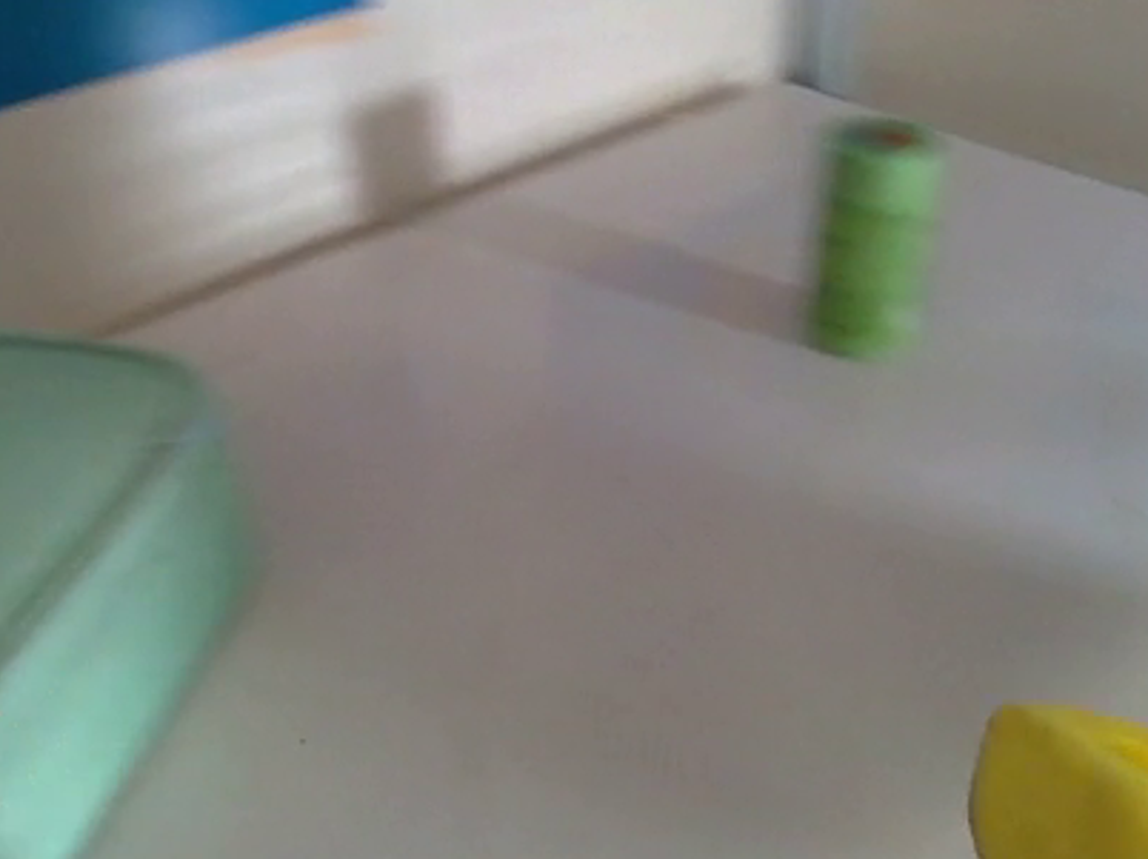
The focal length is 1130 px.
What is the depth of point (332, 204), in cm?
72.4
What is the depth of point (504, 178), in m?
0.79
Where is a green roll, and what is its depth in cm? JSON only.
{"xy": [883, 195], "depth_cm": 49.8}
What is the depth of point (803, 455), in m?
0.49
